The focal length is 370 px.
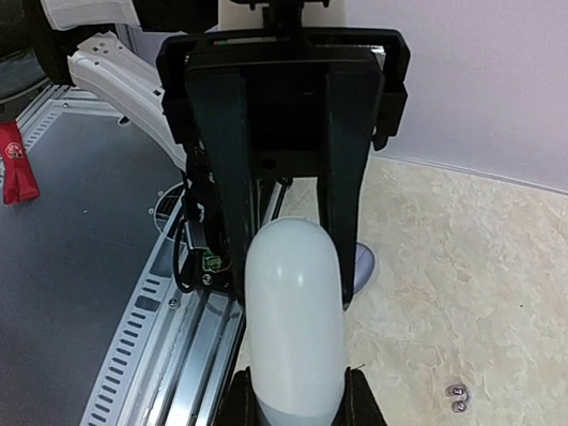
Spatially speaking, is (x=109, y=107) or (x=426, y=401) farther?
(x=109, y=107)

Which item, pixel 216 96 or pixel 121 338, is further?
pixel 121 338

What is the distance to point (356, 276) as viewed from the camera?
1.234 ft

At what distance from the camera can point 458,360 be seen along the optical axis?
1.106ft

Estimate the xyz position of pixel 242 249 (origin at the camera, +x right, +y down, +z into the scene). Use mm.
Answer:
(-12, 11, 106)

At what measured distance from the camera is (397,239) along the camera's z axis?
16.96 inches

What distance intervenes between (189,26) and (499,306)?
0.421m

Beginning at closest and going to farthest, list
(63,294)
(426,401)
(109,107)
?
(426,401) < (63,294) < (109,107)

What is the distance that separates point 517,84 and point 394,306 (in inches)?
13.90

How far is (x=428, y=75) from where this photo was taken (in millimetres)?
453

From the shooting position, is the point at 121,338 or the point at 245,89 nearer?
the point at 245,89

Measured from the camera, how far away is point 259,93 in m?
0.129

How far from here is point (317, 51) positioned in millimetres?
122

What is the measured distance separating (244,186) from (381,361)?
0.995 ft

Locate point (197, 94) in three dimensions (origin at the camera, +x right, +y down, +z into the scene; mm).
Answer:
(-29, -39, 116)

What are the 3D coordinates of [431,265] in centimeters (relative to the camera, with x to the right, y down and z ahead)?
(17.5, 6.4, 40.7)

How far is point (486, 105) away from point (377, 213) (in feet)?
0.773

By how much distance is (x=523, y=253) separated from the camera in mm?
412

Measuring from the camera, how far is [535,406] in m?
0.294

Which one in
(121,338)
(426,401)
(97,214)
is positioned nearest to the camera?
(426,401)

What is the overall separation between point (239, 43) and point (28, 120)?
27.28 inches

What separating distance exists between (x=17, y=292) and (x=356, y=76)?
47.9 centimetres

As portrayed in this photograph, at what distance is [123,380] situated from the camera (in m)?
0.326
